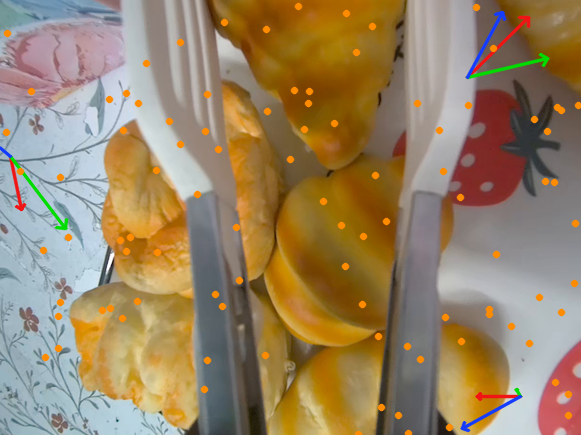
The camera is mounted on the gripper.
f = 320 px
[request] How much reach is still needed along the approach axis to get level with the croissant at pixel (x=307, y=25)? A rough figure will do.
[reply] 5cm.
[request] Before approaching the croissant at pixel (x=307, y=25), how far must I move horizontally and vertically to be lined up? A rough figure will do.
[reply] 0cm left, 9cm up.
